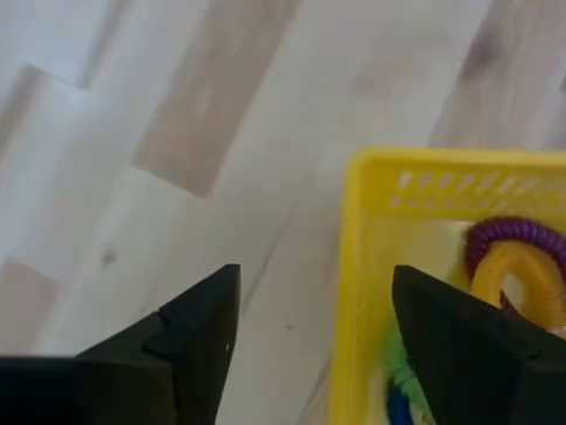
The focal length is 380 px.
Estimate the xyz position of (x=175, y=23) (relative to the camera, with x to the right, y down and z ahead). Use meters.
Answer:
(-0.062, -0.109, 0.219)

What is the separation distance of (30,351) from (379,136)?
220mm

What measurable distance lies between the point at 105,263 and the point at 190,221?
0.053m

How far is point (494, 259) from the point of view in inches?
6.56

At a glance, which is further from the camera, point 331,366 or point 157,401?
point 331,366

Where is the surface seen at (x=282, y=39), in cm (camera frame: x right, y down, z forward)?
(0.0, -9.4, 20.7)

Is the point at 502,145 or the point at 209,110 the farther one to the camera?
the point at 209,110

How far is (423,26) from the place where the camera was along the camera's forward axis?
19.5 cm

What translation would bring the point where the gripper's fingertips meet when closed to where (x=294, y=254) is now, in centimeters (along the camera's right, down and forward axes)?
(-0.4, 0.2, 8.2)

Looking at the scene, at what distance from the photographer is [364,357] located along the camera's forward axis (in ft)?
0.580

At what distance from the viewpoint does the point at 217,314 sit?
8.1cm

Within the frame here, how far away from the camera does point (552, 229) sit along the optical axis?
167 mm

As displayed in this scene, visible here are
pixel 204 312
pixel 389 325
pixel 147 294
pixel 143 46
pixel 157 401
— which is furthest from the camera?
pixel 143 46

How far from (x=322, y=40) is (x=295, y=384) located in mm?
175

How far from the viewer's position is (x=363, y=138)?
0.632 feet

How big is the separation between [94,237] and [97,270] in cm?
1.8

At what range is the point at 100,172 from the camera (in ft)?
0.703

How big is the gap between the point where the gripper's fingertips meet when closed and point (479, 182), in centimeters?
7.6

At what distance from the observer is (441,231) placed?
0.589ft

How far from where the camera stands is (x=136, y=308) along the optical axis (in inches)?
7.89

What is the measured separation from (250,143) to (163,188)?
0.053m

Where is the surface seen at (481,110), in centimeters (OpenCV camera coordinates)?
(9.6, -4.9, 18.5)

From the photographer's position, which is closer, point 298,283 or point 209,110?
point 298,283

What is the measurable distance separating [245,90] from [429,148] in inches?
3.94

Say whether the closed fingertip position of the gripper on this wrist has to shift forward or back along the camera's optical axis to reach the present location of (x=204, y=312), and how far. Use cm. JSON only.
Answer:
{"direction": "back", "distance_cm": 3.4}

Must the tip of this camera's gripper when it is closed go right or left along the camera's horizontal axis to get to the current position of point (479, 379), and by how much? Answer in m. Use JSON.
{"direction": "right", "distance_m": 0.025}

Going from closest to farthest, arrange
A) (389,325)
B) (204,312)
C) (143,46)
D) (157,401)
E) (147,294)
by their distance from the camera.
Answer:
(157,401) < (204,312) < (389,325) < (147,294) < (143,46)
